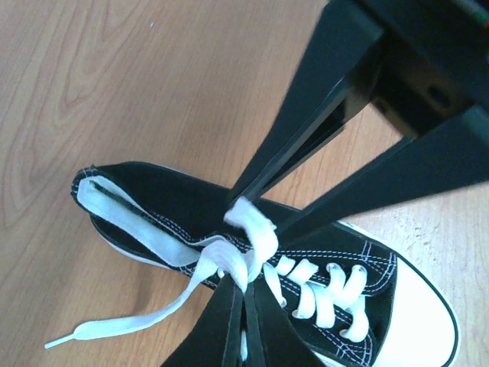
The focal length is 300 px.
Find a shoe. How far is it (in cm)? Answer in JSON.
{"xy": [359, 303], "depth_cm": 17.3}
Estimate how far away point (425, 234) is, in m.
0.24
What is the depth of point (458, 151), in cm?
7.4
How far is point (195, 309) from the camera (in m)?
0.21
